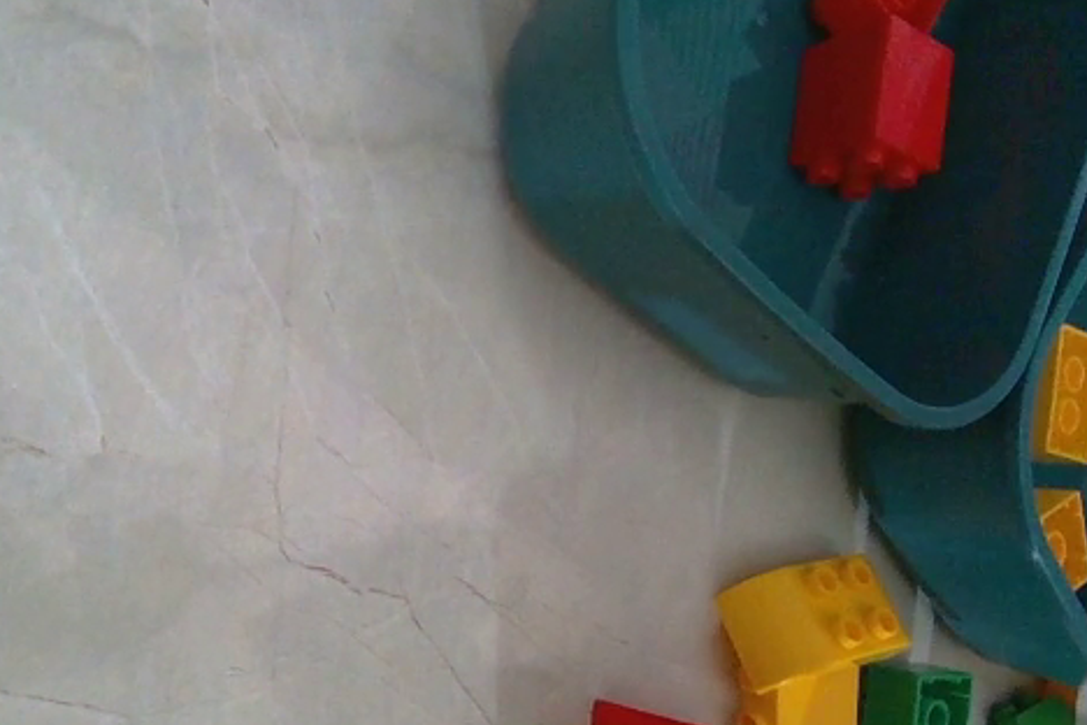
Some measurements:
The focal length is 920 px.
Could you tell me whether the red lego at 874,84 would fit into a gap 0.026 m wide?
nope
